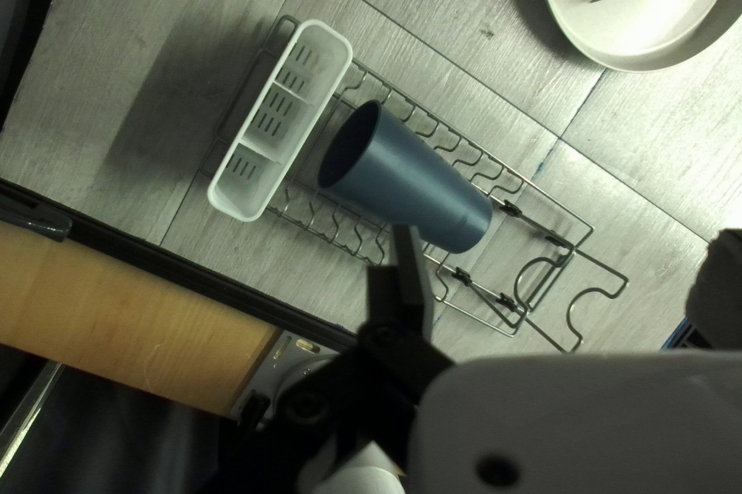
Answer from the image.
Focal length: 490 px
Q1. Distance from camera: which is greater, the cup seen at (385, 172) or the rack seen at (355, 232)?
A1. It would be the rack.

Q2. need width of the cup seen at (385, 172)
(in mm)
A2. About 72 millimetres.

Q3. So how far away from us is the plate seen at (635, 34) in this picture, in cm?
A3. Looks like 49.5 centimetres.

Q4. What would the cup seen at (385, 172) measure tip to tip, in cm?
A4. It measures roughly 15.8 centimetres.

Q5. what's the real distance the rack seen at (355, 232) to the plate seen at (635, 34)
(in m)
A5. That's roughly 0.345 metres.

